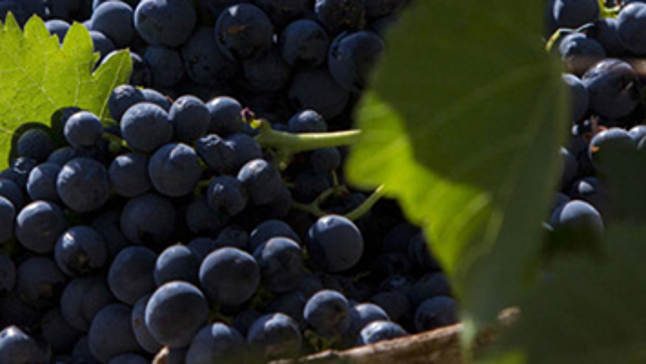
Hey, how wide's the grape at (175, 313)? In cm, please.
1.4 centimeters.

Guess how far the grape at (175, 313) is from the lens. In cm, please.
38.6 centimeters.

